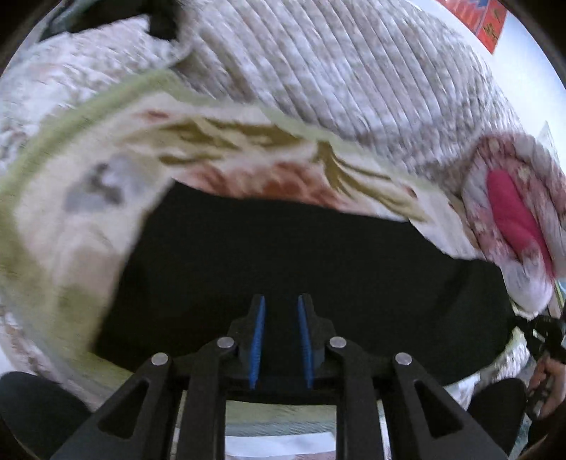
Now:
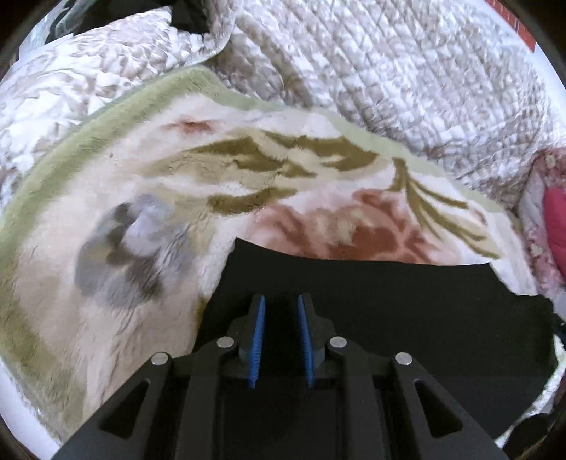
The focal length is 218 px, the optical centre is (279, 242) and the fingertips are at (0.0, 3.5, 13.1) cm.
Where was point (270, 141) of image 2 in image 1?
[208, 124]
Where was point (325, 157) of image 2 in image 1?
[253, 137]
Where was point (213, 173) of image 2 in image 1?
[165, 143]
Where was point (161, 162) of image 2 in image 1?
[129, 137]
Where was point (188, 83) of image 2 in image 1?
[155, 83]
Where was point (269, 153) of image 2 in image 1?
[206, 132]
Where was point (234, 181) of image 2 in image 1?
[178, 148]
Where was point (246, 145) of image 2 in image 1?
[189, 127]
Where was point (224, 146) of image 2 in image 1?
[175, 127]
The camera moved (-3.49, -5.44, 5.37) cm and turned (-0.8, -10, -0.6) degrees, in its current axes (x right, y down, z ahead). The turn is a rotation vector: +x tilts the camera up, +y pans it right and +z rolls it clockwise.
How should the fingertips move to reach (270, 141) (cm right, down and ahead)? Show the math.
Same point in image 1: (208, 124)
Lens distortion: too large to triangulate
Depth by eye ≈ 17.5 cm
Right of the camera ≈ -0.8 cm
Down from the camera ≈ -8.8 cm
Offset = (right, down, depth) − fingertips = (-0.8, -8.8, 17.5) − (0.0, 3.5, 13.1) = (-0.8, -12.3, 4.4) cm
If I closed now, would that point be between the fingertips? no
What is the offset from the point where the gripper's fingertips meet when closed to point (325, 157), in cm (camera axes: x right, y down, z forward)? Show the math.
Same point in image 1: (253, 137)
Lens distortion: too large to triangulate
Depth by eye ≈ 21.3 cm
Right of the camera ≈ 4.8 cm
Down from the camera ≈ -8.9 cm
Offset = (right, down, depth) − fingertips = (4.8, -8.9, 21.3) − (0.0, 3.5, 13.1) = (4.8, -12.4, 8.2) cm
If I closed now, would that point be between the fingertips? no
